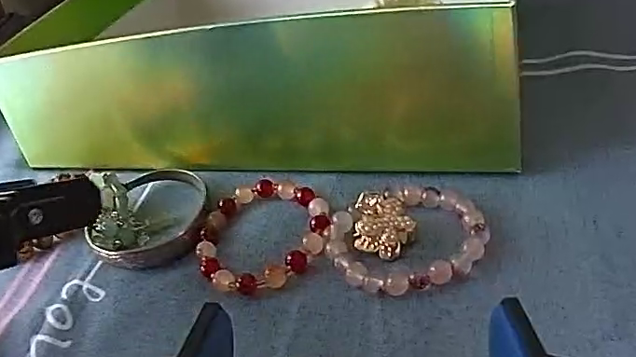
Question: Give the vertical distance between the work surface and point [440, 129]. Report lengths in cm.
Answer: 2.2

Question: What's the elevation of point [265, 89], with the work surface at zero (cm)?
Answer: 4.3

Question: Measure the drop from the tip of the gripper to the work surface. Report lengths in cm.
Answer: 4.2

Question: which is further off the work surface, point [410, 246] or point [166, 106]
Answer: point [166, 106]

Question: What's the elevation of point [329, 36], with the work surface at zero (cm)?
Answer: 6.4

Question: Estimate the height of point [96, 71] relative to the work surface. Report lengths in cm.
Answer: 5.9

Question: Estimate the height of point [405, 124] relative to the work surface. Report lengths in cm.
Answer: 2.5

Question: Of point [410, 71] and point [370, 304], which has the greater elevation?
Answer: point [410, 71]

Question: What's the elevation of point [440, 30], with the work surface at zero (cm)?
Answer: 6.4

